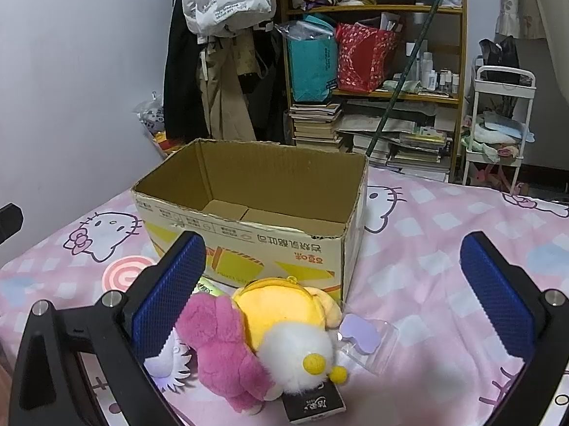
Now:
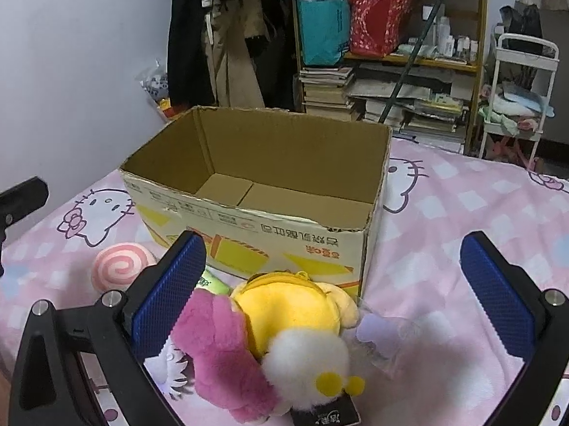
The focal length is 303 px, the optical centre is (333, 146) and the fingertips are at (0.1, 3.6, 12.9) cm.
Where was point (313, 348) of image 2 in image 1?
[302, 337]
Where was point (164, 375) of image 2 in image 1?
[169, 367]
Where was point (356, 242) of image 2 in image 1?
[335, 248]
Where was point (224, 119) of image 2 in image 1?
[222, 151]
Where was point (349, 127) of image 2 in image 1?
[332, 155]
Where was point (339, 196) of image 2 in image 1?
[324, 219]
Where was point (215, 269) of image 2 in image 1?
[216, 281]
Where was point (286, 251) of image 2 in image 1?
[278, 259]
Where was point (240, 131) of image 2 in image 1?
[237, 161]
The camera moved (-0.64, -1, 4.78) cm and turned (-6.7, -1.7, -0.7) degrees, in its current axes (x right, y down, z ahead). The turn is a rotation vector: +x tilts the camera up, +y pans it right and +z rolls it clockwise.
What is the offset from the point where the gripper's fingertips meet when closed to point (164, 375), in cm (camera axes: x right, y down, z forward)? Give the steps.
Match in image 1: (169, 367)
Lens distortion: too large to triangulate
Depth ≈ 15.3 cm
Right of the camera ≈ -12.9 cm
Down from the camera ≈ 17.4 cm
From the fingertips = (right, down, depth) - fingertips = (-12.9, 17.4, 15.3) - (0.1, 3.6, 12.9) = (-13.0, 13.8, 2.4) cm
If I closed now, would that point be between the fingertips? no
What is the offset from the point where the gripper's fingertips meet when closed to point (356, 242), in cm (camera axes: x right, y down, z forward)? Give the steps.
Match in image 1: (335, 248)
Lens distortion: small
With the camera's turn undone = (335, 248) rotated by (6.7, 1.7, 0.7) degrees = (343, 210)
Shift in y = 210 - 242 = -32 px
Pixels from centre = 210 - 146 = 64 px
Depth = (focal length × move down - pixels from centre × move ahead) / shift = (303 × (-1) - 64 × 4.78) / (-32) = (-303 - 305.92) / (-32) = -608.92 / (-32) = 19.0 cm
Right of the camera ≈ 1.5 cm
Down from the camera ≈ 6.2 cm
From the fingertips = (right, down, depth) - fingertips = (1.5, 6.2, 19.0) - (0.1, 3.6, 12.9) = (1.4, 2.6, 6.1) cm
If I closed now, would that point be between the fingertips? no
